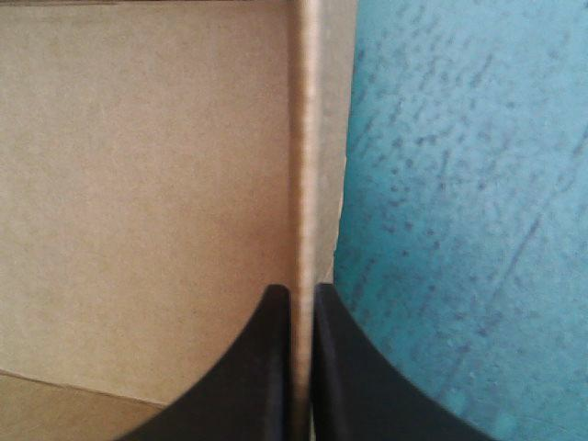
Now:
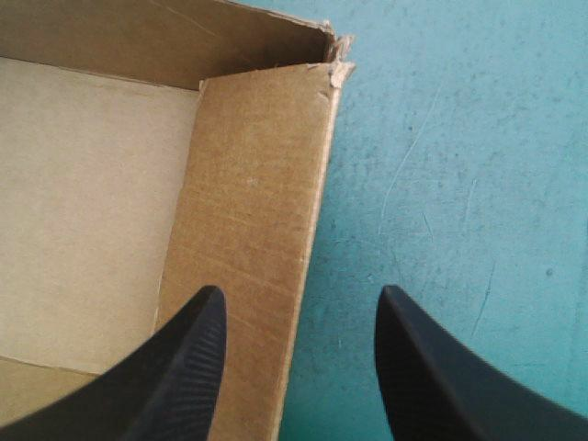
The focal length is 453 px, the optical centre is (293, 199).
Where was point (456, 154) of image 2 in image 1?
out of view
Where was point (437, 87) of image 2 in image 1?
out of view
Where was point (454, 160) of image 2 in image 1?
out of view
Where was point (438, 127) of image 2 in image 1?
out of view
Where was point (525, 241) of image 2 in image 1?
out of view
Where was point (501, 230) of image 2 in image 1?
out of view
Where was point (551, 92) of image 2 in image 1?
out of view
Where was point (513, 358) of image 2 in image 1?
out of view
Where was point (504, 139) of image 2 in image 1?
out of view
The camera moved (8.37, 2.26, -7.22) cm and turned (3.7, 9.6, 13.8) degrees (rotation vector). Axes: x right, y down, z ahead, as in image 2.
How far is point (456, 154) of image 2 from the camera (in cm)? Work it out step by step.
Same point in image 1: out of view, so can't triangulate
Estimated depth ≈ 27.0 cm
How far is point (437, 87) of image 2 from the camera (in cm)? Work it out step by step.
Same point in image 1: out of view, so can't triangulate
Estimated depth ≈ 27.1 cm
